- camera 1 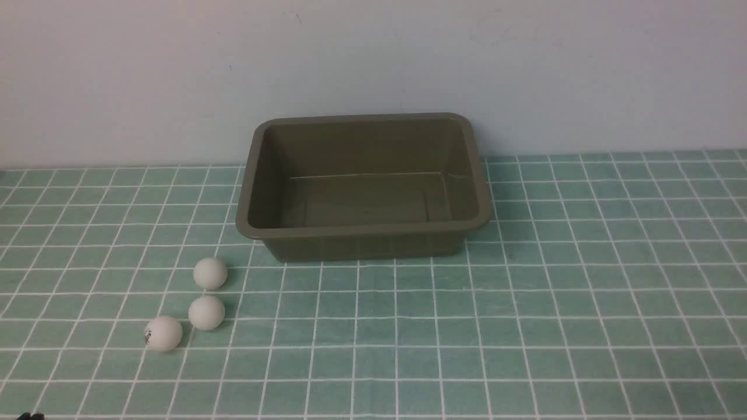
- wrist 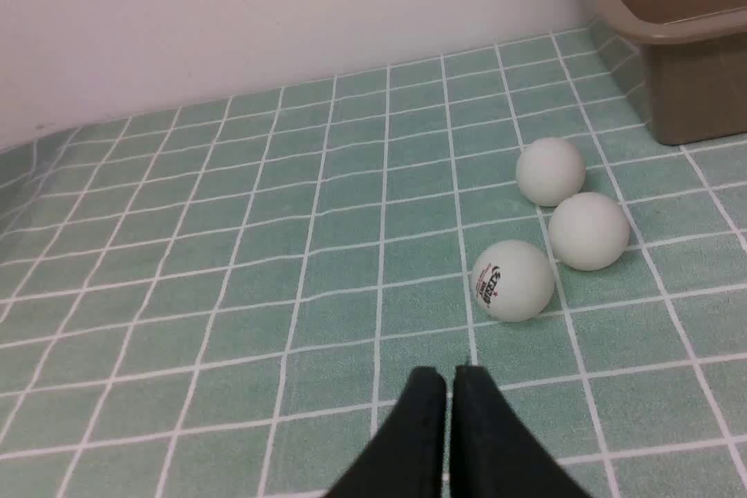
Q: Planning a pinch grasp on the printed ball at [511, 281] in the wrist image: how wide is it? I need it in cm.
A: I'd put it at 4.0 cm.
